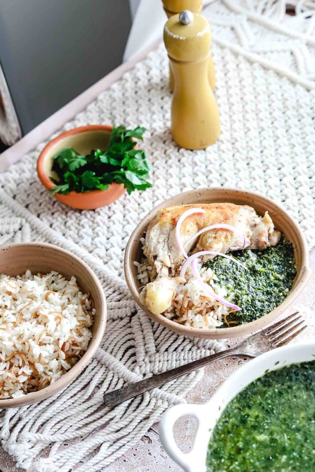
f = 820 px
From this photo, how wide is the beige ceramic bowl seen at (233, 198)?
a: 0.170 m
b: 0.082 m
Answer: a
Which one is less deep in the scene, the fork seen at (242, 349) or the fresh parsley?
a: the fresh parsley
b: the fork
Answer: b
Guess the length of the cooked chicken piece seen at (208, 240).
a: 0.034 m
b: 0.118 m
c: 0.078 m
d: 0.052 m
Answer: b
If you measured straight from the beige ceramic bowl seen at (233, 198) to the cooked chicken piece seen at (208, 240) with a ruler, what would you get?
a: 0.068 m
b: 0.032 m
c: 0.145 m
d: 0.311 m
Answer: a
Determine the length of the fresh parsley.
a: 0.101 m
b: 0.068 m
Answer: a
